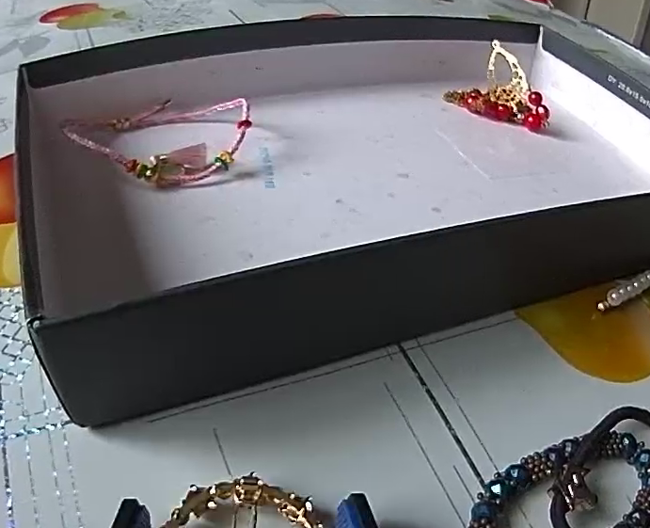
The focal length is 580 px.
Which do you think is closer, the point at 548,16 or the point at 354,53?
the point at 354,53

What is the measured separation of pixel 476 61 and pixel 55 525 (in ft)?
1.03

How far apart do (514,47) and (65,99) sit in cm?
25.2

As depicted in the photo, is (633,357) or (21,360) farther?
(633,357)

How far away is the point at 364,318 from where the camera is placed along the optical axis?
15.2 centimetres

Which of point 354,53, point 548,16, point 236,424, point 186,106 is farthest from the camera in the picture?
point 548,16

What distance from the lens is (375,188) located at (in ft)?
0.73

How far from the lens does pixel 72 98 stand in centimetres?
23.5

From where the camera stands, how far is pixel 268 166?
8.96 inches

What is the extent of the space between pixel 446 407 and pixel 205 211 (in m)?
0.11

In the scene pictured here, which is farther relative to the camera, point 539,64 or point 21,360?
point 539,64

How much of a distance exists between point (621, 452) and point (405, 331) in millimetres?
71

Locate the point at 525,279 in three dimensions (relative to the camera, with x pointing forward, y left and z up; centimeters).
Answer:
(17.2, -6.2, -0.3)

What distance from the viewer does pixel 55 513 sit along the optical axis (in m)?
0.12

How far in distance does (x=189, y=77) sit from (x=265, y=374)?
16.6 cm

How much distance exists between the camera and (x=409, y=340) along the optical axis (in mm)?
168

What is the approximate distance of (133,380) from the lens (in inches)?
5.04

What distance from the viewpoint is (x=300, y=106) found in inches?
10.74

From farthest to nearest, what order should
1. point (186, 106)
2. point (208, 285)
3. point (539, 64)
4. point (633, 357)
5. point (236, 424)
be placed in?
point (539, 64), point (186, 106), point (633, 357), point (236, 424), point (208, 285)

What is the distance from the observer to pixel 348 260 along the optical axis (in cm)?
13.4

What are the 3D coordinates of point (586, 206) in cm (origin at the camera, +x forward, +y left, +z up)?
(16.1, -7.8, 2.0)

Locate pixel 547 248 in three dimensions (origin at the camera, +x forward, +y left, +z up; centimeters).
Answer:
(16.6, -6.7, 0.7)

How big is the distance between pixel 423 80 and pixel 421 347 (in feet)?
0.65
